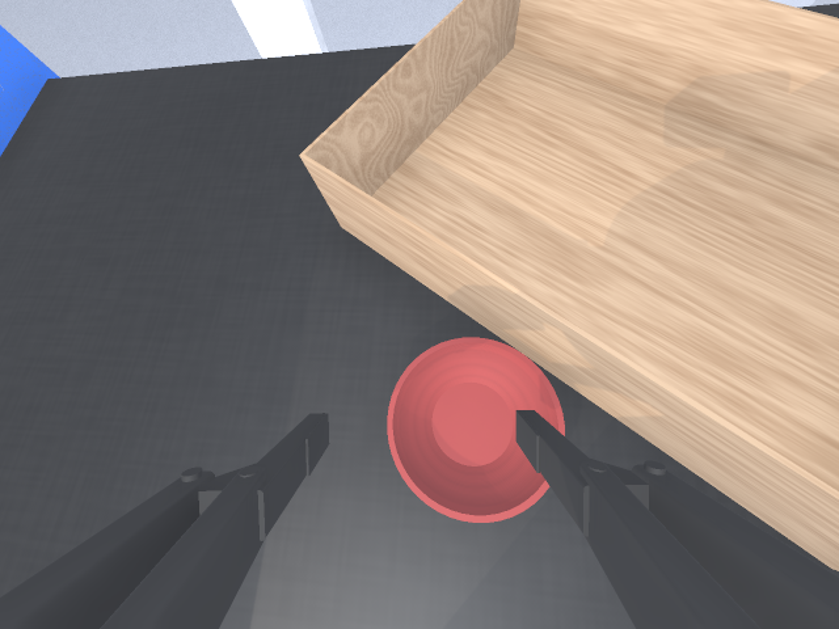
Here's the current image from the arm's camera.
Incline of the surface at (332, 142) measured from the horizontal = 90 deg
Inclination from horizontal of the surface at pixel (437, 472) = 44 deg
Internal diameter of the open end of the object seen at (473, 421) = 7.8 cm
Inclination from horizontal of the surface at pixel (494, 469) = 40 deg
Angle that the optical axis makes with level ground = 69 deg
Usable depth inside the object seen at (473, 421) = 2.0 cm
